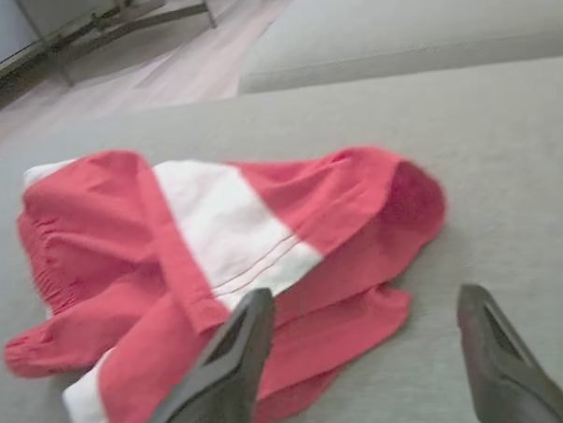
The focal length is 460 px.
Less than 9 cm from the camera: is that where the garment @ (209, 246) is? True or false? false
